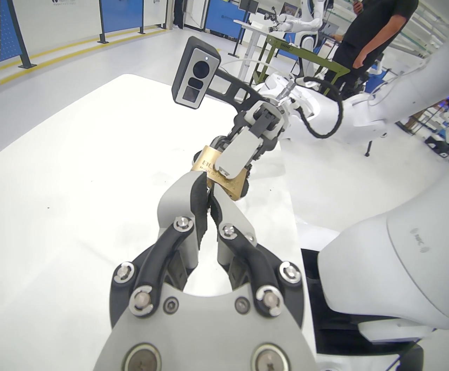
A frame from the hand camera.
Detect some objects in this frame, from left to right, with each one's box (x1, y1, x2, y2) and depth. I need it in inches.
blue partition panel: [101, 0, 143, 33]; 101.4 in
white partition panel: [143, 0, 167, 26]; 133.7 in
blue partition panel: [205, 0, 245, 39]; 162.5 in
black monitor: [238, 0, 259, 14]; 125.5 in
green metal table frame: [250, 35, 350, 86]; 60.5 in
black monitor: [280, 2, 298, 16]; 158.8 in

